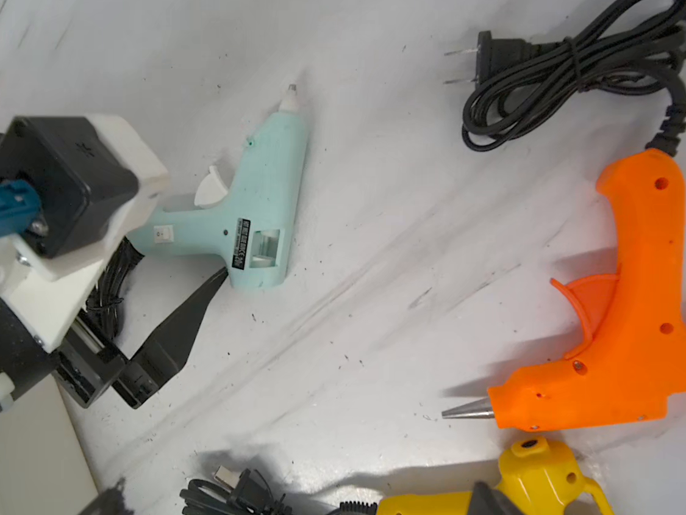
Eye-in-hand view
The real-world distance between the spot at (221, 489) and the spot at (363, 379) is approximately 11.4cm.
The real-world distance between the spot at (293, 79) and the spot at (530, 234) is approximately 15.7cm.
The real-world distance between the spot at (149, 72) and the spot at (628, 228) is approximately 29.3cm.
